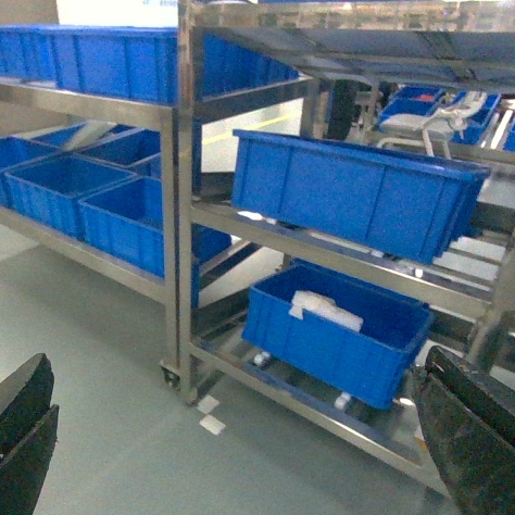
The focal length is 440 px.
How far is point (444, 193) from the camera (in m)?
0.74
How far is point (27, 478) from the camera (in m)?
0.09
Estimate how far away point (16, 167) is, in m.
1.73
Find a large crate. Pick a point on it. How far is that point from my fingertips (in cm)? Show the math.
Where the fingertips would meet: at (236, 370), depth ~ 10.0 cm
Large crate: at (366, 363), depth ~ 103.4 cm
Forward = object depth - fingertip depth = 103.4 - 10.0 = 93.4 cm
Right of the fingertips ~ 38.9 cm
Down from the fingertips ~ 19.6 cm
Straight-line distance = sqrt(forward**2 + right**2 + down**2) = sqrt(93.4**2 + 38.9**2 + 19.6**2) = 103.1 cm
